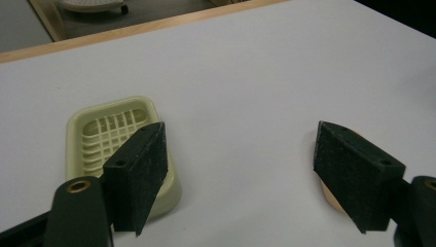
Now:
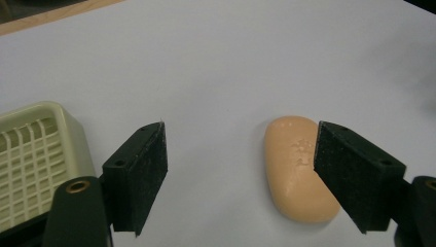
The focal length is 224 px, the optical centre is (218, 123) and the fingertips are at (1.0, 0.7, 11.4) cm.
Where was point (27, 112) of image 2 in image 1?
[123, 103]
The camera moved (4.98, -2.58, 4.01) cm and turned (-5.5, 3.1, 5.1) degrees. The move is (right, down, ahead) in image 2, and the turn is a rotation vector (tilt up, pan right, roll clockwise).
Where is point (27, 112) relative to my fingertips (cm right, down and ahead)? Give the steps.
In image 1: (123, 103)
Lens distortion: small
Without the rotation = (123, 103) rotated by (5.5, -3.1, -5.1) degrees = (105, 90)
Parallax in x = 105 - 27 = 78 px
Pixels from centre = 105 - 218 = -113 px
Depth = (focal length * move right - pixels from centre * move ahead) / parallax = (224 * 4.98 - (-113) * 4.01) / 78 = (1115.52 - (-453.13)) / 78 = 1568.65 / 78 = 20.1 cm
Right of the camera ≈ -17.3 cm
Down from the camera ≈ -1.0 cm
From the fingertips = (right, down, depth) - fingertips = (-17.3, -1.0, 20.1) - (1.0, 0.7, 11.4) = (-18.3, -1.7, 8.7) cm
Would closing now pinch that exact spot? no
